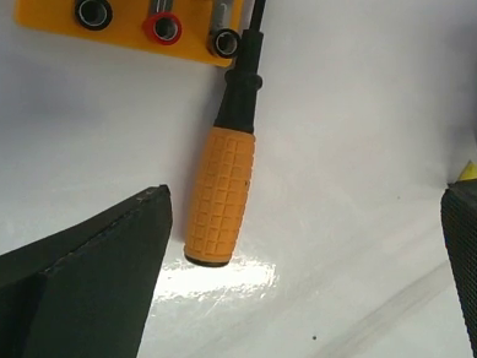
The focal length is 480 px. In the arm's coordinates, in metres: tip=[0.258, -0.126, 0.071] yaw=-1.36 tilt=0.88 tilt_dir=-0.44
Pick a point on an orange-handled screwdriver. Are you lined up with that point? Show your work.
Orange-handled screwdriver: at (220, 199)
Going straight down, the gripper lands at: (214, 157)
Offset right in the image: about -0.001 m
Offset up in the image: about -0.015 m
Image right, in the arm's axes = (cos(yaw), sin(yaw)) = (cos(-1.36), sin(-1.36)) = (0.209, -0.978)
Image up, in the arm's axes = (-sin(yaw), cos(yaw)) = (0.978, 0.209)
Move = offset right * image right + offset up * image up = -0.001 * (0.209, -0.978) + (-0.015) * (0.978, 0.209) = (-0.015, -0.002) m
New position = tip + move = (0.258, -0.126) + (-0.015, -0.002) = (0.243, -0.128) m
Distance to move = sqrt((-0.015)^2 + (-0.002)^2) = 0.015 m
Lined up (within 0.02 m)? 0.015 < 0.02, so yes
